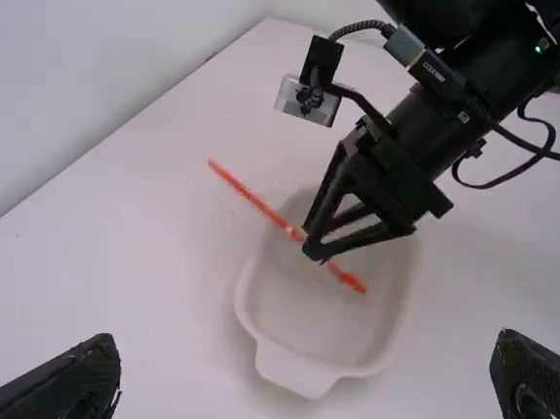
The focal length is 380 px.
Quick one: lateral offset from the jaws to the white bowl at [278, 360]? 20mm to the left
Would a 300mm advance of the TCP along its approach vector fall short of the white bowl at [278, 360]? No
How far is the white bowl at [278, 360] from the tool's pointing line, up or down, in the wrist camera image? 145mm down
